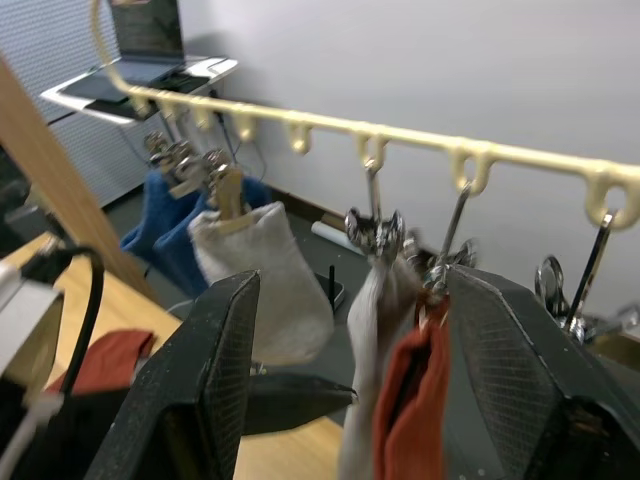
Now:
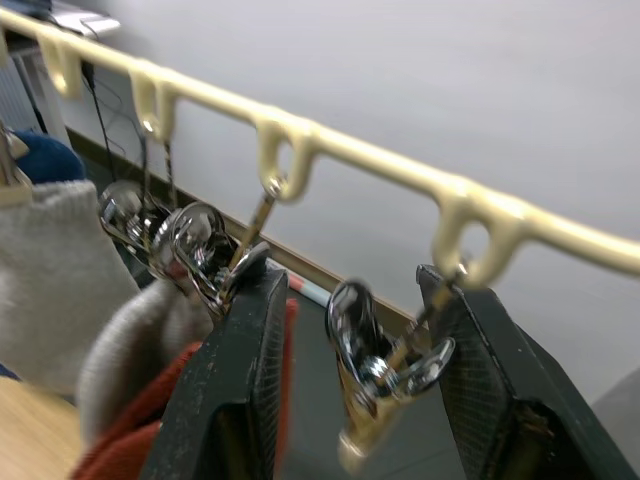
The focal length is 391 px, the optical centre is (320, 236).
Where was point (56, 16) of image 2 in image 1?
[189, 68]
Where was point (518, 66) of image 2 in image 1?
out of view
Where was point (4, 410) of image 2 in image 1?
hidden
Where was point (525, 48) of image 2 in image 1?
out of view
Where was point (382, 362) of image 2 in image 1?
moved
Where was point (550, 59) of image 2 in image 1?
out of view
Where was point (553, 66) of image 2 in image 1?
out of view
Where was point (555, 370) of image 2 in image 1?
on the gripper
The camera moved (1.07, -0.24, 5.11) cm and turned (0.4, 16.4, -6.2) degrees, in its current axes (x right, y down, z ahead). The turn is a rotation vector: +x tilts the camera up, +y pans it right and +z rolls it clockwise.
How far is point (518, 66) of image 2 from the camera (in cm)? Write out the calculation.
Same point in image 1: out of view, so can't triangulate
Depth by eye ≈ 64.2 cm
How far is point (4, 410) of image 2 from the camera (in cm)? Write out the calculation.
Same point in image 1: hidden, so can't triangulate
Depth by eye ≈ 27.3 cm
